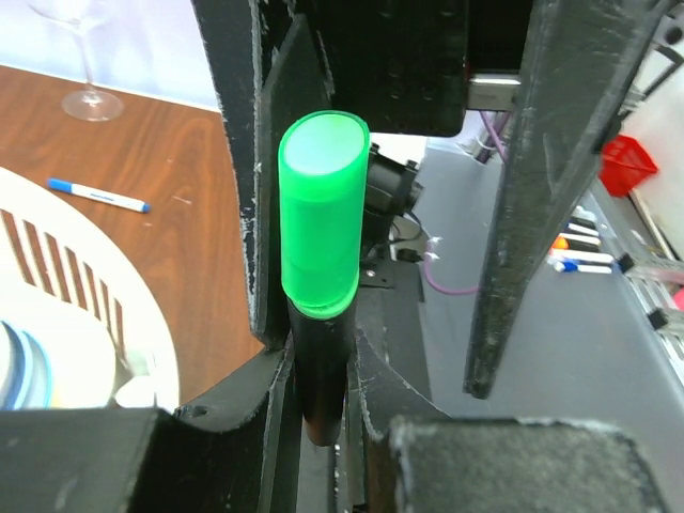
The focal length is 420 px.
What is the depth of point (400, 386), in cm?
8.8
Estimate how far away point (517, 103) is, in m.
0.075
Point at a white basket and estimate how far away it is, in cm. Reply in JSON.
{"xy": [67, 257], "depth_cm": 34.7}
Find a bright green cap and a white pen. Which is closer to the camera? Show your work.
Bright green cap: pixel (324, 149), depth ≈ 7.0 cm
White pen: pixel (120, 200), depth ≈ 53.0 cm
Comparison: 7.0 < 53.0
Closer to the camera: bright green cap
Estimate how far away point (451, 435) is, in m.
0.033
